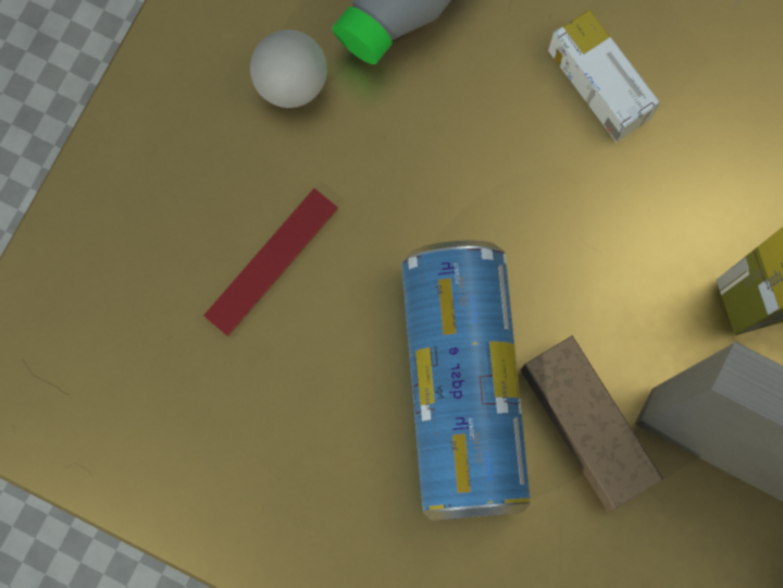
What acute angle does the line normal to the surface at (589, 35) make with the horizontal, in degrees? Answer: 90
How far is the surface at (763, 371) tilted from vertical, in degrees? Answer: 90
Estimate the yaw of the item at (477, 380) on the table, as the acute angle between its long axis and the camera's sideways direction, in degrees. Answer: 85
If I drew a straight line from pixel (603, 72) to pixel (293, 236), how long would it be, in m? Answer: 0.184
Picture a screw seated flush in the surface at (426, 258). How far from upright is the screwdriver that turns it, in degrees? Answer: 33
